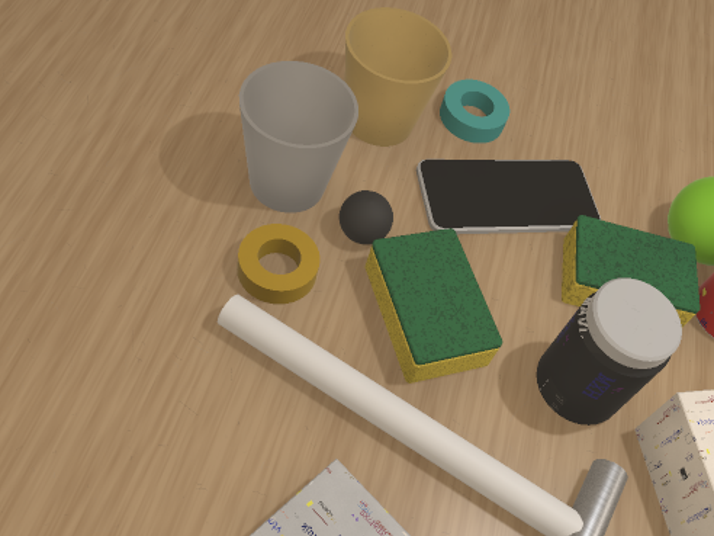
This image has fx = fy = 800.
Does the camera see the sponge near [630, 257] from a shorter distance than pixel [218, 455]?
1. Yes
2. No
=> 2
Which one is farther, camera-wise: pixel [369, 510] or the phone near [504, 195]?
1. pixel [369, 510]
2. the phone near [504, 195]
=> 2
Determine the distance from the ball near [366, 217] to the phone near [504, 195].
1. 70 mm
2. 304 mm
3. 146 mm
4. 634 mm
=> 3
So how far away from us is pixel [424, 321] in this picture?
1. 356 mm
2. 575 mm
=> 2
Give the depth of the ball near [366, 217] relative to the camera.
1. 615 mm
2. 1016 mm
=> 1
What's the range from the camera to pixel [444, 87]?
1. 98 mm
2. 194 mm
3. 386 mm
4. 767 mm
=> 4
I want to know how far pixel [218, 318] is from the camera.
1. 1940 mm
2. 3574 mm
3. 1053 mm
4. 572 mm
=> 4
